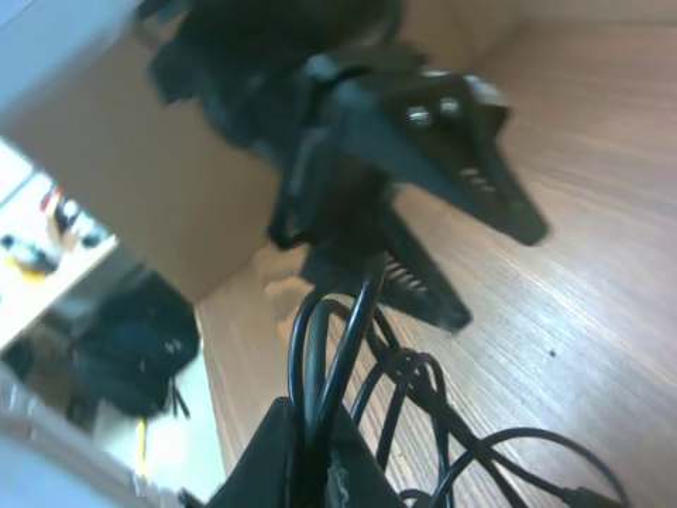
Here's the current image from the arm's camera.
which is nearer, the spot at pixel (578, 487) or the spot at pixel (54, 246)
[A] the spot at pixel (578, 487)
[B] the spot at pixel (54, 246)
[A]
When you look at this picture and think about how far things are from the camera, which would you say is nearer, the spot at pixel (44, 74) or the spot at pixel (116, 151)?
[A] the spot at pixel (116, 151)
[B] the spot at pixel (44, 74)
[B]
Could you estimate how far the spot at pixel (591, 429) is from the camera?
[A] 737 mm
[B] 372 mm
[C] 1460 mm
[B]
Tell me if the spot at pixel (586, 186) is nearer to the camera than 200 mm.
[A] No
[B] Yes
[A]
What's the range from the camera to the spot at pixel (636, 271)?
[A] 241 mm
[B] 431 mm
[B]
